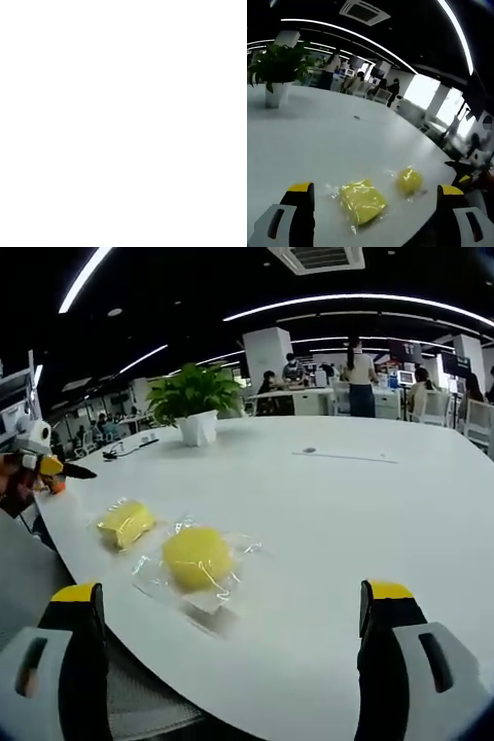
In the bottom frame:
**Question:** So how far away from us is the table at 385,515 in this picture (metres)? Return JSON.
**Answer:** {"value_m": 0.298}

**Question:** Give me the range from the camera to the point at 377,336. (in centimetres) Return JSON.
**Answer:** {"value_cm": 420.6}

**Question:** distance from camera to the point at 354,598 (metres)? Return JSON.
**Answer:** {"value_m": 0.193}

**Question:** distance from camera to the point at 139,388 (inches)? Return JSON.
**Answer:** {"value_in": 208.9}

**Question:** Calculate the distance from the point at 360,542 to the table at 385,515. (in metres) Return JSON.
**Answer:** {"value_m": 0.084}

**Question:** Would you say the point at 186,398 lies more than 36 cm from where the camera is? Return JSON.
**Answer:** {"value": true}

